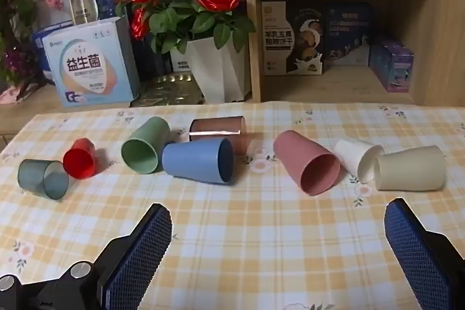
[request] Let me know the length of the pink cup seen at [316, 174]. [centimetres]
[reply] Roughly 11.6cm.
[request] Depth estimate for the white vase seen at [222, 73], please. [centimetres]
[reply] Depth: 66.4cm.
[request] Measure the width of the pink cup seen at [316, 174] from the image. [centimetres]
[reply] Roughly 6.4cm.
